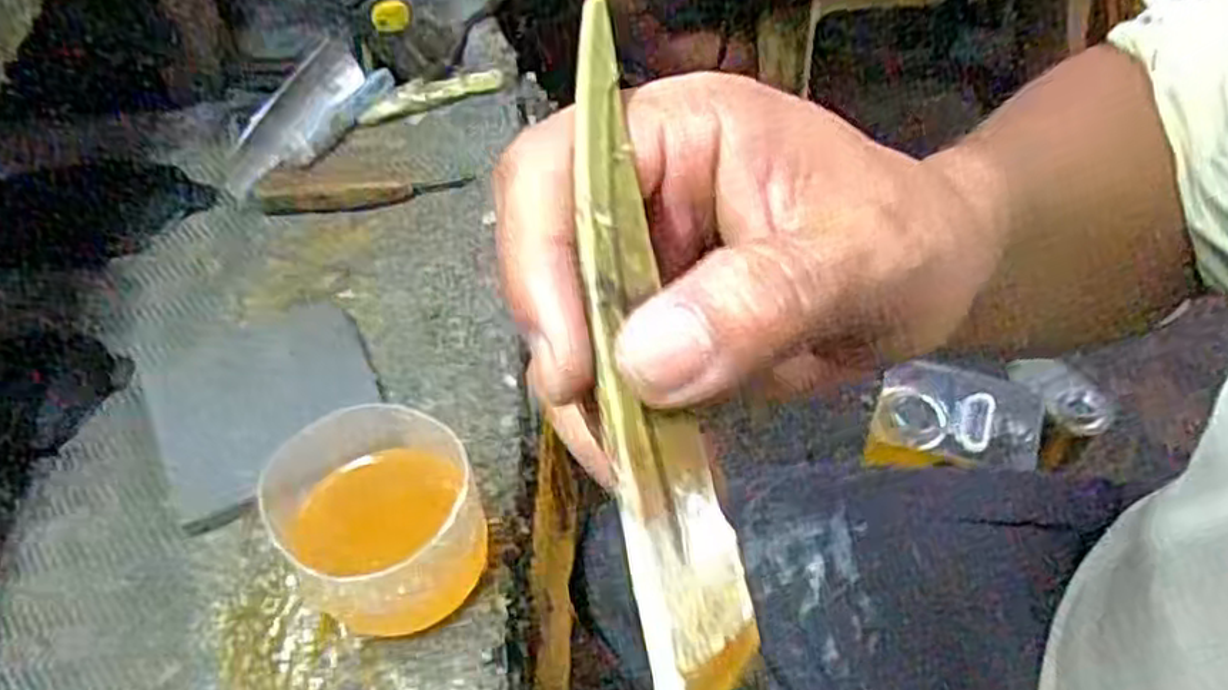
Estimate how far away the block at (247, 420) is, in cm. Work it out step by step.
Edge pixels: (158, 453), (372, 364)
Real span ≈ 13.2 cm
Apparent span = sqrt((372 - 158)^2 + (453 - 364)^2) = 232 px
Focal length ≈ 950 px
Distance from the camera = focal length * real span / apparent span = 950 * 13.2 / 232 = 54.1 cm
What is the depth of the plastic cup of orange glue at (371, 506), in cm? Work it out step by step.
Edge pixels: (373, 403), (373, 640)
Real span ≈ 11.5 cm
Apparent span = 640 - 403 = 237 px
Distance from the camera = focal length * real span / apparent span = 950 * 11.5 / 237 = 46.1 cm
